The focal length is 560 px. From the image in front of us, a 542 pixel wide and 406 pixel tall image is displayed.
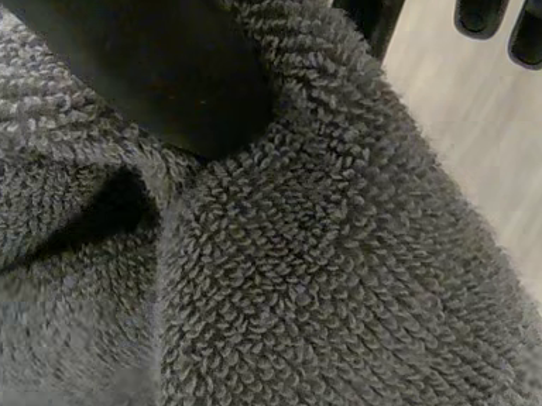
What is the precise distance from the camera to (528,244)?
1.969 ft

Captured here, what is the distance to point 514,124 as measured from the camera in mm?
609

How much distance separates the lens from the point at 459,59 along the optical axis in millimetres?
648

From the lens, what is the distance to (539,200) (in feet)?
1.943

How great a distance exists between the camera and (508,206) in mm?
613

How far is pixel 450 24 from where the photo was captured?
65.4 cm

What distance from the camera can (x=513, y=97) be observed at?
23.99 inches
